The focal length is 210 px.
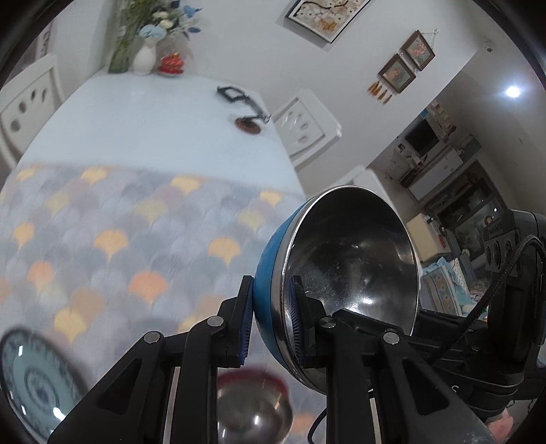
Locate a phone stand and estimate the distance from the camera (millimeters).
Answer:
(247, 120), 629 millimeters

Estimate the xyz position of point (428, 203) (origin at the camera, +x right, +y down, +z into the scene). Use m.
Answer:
(4.123, -0.628, 4.328)

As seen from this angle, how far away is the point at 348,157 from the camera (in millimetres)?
1422

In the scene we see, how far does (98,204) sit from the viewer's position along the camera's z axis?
0.262 m

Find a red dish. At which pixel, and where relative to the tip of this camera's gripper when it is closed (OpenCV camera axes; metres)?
(172,65), offset (-0.377, -0.661, 0.430)

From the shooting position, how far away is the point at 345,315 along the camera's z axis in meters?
0.132

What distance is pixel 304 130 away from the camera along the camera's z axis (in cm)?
71.4

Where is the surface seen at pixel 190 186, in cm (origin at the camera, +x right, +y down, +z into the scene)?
(-15.4, -8.0, 37.8)

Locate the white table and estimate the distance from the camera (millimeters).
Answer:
[137,120], 410 millimeters

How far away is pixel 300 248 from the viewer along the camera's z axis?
145 millimetres

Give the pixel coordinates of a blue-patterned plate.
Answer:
(34,379)

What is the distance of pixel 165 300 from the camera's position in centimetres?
25.6

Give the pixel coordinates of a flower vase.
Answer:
[143,58]

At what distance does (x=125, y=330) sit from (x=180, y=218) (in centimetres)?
20.3

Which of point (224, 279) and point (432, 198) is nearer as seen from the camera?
point (224, 279)

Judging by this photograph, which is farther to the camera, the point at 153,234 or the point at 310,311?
the point at 153,234

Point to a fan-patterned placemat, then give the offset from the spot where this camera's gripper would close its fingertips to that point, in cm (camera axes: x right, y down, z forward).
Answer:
(119, 239), offset (-23.0, -1.7, 12.9)

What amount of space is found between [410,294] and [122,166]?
47.8 cm

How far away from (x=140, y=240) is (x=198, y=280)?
0.112 metres

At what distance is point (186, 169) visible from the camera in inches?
16.02

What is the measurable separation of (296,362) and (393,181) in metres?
5.074

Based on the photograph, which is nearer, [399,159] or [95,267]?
[95,267]

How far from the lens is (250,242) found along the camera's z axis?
1.252ft
